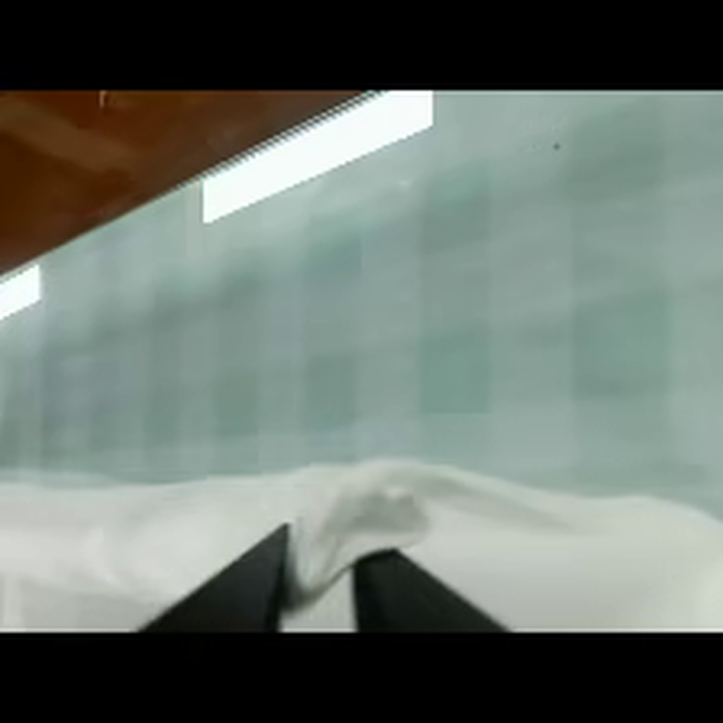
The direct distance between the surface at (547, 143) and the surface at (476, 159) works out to 4 cm.
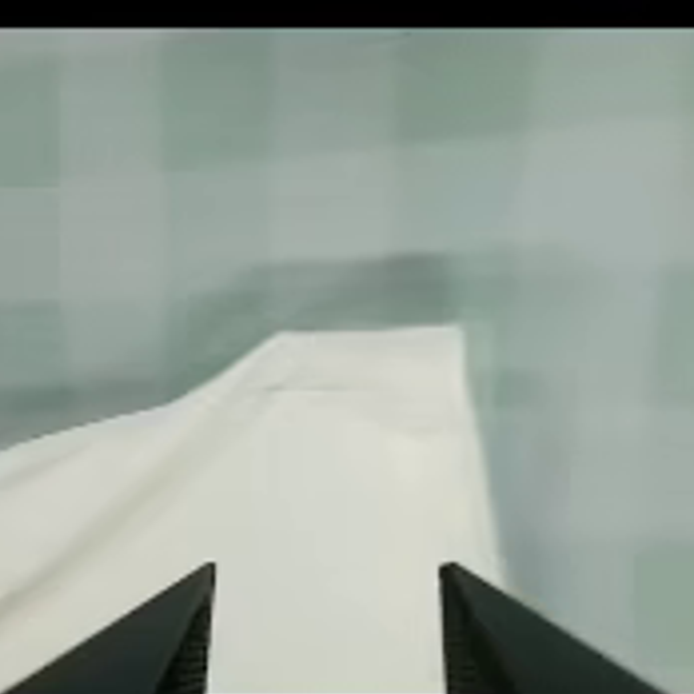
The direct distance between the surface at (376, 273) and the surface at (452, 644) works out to 15 cm.
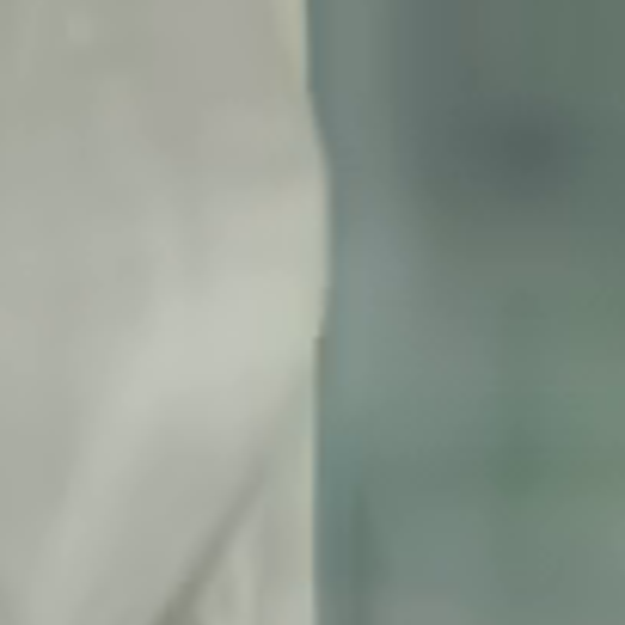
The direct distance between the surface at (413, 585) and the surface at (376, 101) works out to 7 cm.
